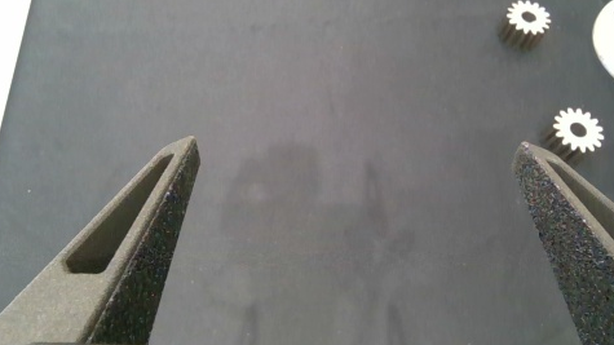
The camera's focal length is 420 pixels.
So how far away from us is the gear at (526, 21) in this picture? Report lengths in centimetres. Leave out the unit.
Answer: 40.7
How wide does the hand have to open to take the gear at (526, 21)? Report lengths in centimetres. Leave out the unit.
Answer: 3.9
